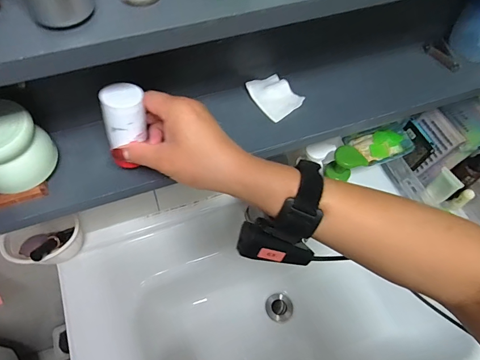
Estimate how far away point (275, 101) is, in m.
0.413
